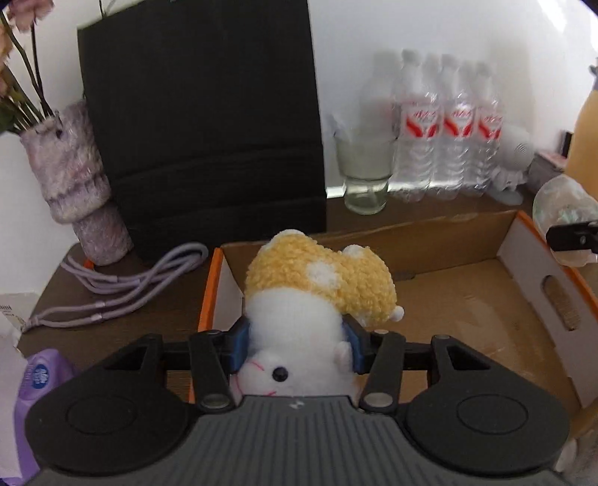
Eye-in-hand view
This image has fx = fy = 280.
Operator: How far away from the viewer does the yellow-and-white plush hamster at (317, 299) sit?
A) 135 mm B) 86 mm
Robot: A) 135 mm
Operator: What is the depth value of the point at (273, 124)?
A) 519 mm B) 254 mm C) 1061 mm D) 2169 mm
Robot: B) 254 mm
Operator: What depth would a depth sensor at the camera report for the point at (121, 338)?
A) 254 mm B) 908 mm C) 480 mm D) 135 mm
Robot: A) 254 mm
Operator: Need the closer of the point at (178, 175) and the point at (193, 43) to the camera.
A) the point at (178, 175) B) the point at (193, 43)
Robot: B) the point at (193, 43)
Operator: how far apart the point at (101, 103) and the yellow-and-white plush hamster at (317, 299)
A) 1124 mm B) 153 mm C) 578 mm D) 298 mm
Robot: D) 298 mm
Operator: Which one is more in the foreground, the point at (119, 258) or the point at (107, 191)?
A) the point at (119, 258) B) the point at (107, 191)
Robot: B) the point at (107, 191)
